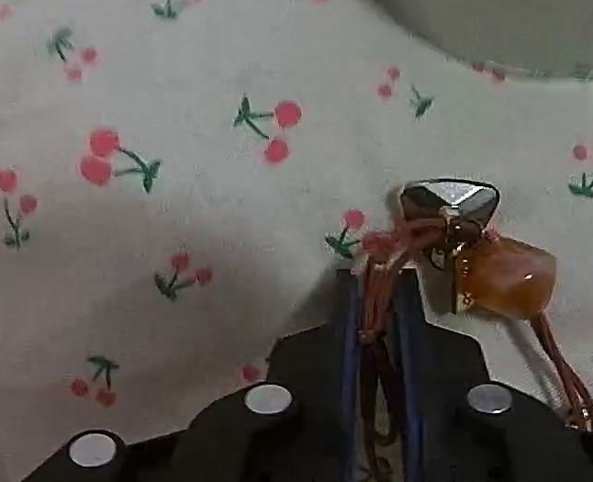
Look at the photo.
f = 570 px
From the viewpoint of this photo, the amber stone pendant near (508, 284) is 112 millimeters away.
The camera sees the cherry-print bedsheet near (3, 8) at a depth of 128 millimeters.
From the viewpoint of this photo, the surface at (40, 390) is 115 millimeters away.
